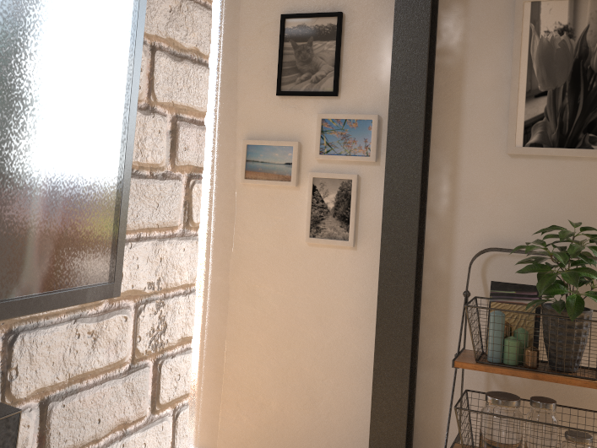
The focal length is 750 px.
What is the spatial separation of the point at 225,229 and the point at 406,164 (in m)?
0.84

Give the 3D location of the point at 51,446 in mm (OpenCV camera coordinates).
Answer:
(-232, 209, 703)

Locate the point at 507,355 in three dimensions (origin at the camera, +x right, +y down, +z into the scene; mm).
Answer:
(663, 416, 2456)

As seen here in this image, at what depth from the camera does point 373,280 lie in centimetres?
294

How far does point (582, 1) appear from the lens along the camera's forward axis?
2.62 metres

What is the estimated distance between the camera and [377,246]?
2930mm

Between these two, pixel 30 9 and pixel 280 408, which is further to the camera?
pixel 280 408

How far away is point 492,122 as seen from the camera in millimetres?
2762

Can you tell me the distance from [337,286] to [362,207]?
0.33 metres

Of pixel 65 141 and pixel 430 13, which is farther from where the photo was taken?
pixel 430 13

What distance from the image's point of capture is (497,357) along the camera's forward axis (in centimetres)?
247

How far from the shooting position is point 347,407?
9.82ft

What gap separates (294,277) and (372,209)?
0.43 metres

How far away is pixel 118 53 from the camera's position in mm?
625

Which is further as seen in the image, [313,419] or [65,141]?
[313,419]

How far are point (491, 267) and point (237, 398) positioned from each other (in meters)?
1.17

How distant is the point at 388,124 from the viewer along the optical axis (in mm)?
2723

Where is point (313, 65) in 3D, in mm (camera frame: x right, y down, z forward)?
(61, -638, 2983)

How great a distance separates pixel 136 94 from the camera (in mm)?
657

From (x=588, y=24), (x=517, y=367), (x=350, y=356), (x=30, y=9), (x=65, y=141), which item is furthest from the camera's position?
(x=350, y=356)

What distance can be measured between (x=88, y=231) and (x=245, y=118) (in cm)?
253

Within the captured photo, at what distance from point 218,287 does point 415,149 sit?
1.01 metres

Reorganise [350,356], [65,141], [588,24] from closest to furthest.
[65,141]
[588,24]
[350,356]
